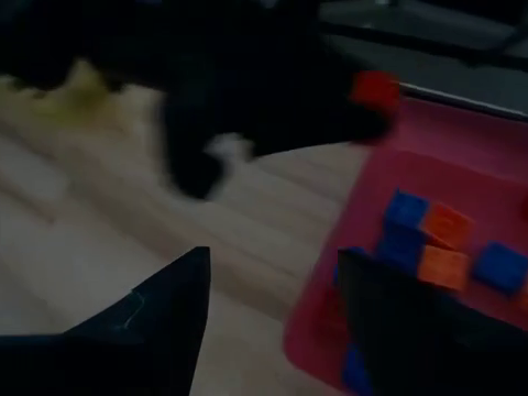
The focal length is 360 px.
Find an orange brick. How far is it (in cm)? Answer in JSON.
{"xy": [444, 265], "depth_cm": 29.6}
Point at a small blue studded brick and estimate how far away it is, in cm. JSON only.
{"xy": [501, 271], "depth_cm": 28.7}
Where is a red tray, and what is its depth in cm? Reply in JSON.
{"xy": [466, 158], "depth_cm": 35.0}
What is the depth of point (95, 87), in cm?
52.3
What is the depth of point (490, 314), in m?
0.285
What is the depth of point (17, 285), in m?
0.420
